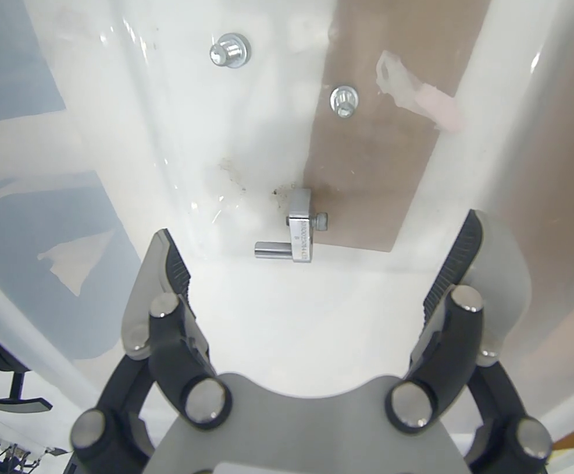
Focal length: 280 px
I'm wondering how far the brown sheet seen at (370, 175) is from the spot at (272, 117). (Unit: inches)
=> I get 2.3 inches.
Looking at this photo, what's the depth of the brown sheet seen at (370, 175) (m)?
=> I'd say 0.143 metres.
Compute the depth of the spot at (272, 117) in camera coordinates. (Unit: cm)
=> It's 12.8 centimetres away.
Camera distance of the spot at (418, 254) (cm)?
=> The camera is 17.6 centimetres from the spot at (418, 254).
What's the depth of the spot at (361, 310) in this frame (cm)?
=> Roughly 22.2 centimetres.
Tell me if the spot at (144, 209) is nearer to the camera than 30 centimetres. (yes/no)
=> Yes.
